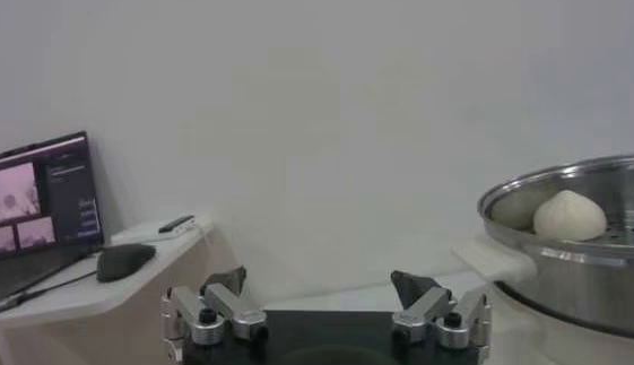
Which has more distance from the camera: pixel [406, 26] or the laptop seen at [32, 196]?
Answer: the laptop seen at [32, 196]
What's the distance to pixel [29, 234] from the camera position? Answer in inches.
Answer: 32.5 in
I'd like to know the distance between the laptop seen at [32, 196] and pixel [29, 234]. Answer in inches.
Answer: 3.5 in
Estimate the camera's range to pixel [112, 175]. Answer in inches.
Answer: 32.1 in
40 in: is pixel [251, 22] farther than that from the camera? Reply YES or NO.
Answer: NO
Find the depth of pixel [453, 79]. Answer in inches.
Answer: 26.8 in
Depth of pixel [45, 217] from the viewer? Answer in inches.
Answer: 32.2 in
